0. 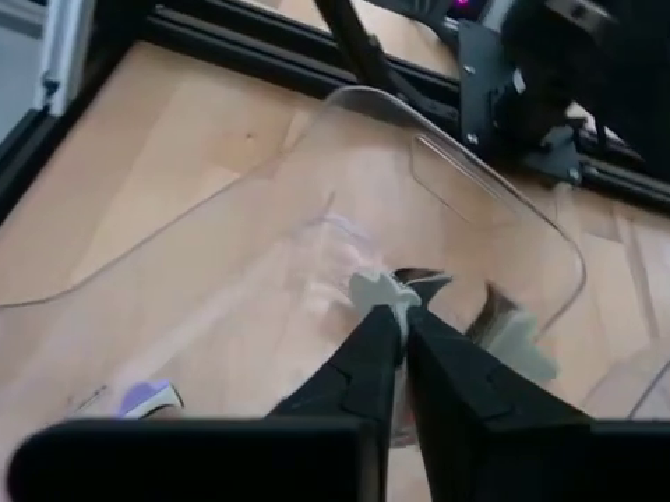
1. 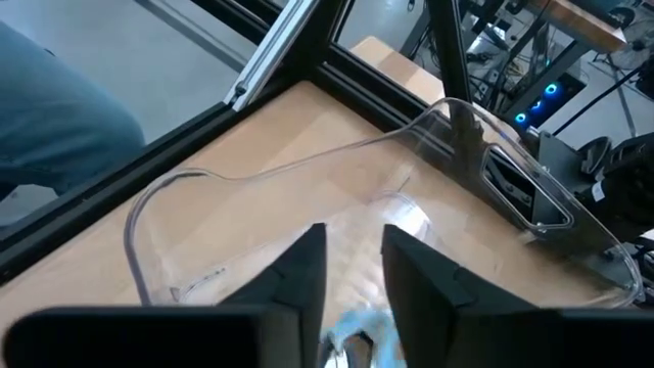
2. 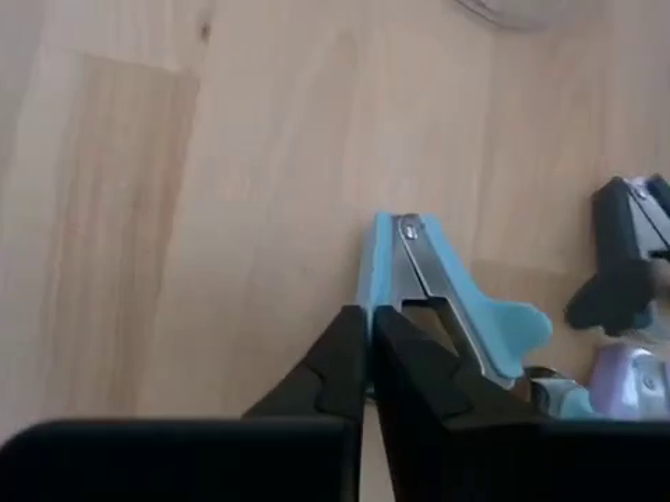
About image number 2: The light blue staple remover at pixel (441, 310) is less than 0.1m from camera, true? nope
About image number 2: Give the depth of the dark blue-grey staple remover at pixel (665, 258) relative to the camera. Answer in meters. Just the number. 0.149
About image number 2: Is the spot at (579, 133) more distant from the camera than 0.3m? nope
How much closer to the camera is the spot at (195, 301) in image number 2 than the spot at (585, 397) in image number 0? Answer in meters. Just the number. 0.184
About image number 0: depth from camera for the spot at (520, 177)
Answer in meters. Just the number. 0.424
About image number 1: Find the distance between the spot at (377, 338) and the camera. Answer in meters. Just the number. 0.232
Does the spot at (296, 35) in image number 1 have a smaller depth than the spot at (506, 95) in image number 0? yep
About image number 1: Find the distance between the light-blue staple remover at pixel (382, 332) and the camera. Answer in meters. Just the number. 0.236
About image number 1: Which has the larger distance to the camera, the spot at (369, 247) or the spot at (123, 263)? spot at (369, 247)
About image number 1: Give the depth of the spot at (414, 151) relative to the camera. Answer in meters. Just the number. 0.372
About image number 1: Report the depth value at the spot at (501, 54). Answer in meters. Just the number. 2.471
